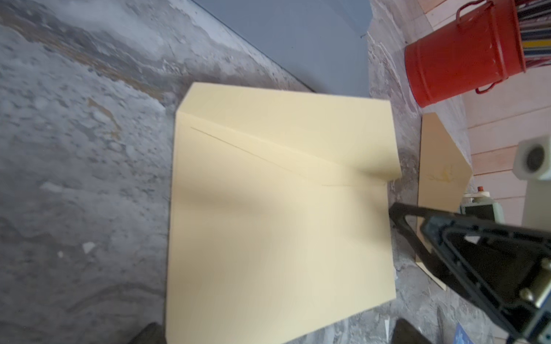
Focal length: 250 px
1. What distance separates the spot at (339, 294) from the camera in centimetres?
Around 17.1 centimeters.
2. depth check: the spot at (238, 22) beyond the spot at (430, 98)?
No.
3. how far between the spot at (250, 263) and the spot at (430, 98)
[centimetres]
Around 35.6 centimeters.
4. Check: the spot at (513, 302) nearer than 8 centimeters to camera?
No.
